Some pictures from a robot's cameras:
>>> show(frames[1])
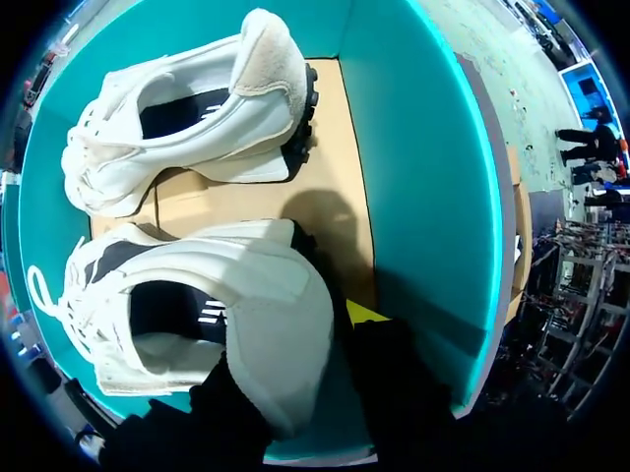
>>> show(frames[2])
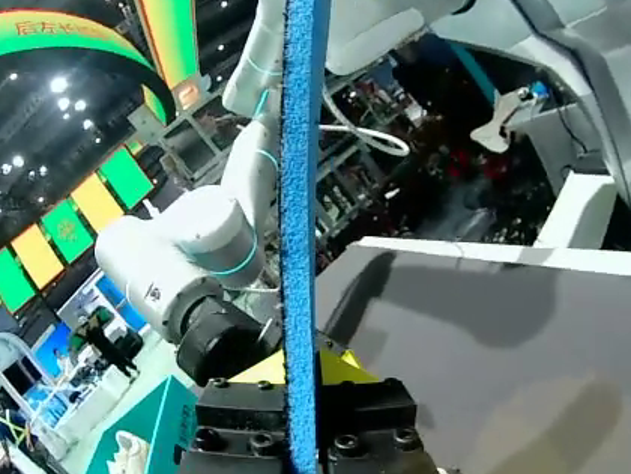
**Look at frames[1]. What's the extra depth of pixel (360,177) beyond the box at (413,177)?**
Depth difference is 8.0 centimetres.

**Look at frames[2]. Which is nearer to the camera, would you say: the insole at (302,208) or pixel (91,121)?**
The insole at (302,208) sits closer.

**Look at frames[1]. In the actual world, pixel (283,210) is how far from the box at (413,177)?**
11.2 centimetres or so.

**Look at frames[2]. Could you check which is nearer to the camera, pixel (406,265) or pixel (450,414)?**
pixel (450,414)

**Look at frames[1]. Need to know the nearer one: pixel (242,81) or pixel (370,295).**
Pixel (242,81) is closer to the camera.

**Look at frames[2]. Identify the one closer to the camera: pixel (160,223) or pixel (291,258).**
Pixel (291,258).

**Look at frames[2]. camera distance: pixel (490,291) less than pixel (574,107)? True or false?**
True.

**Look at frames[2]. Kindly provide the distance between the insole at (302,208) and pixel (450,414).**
roughly 35.5 centimetres

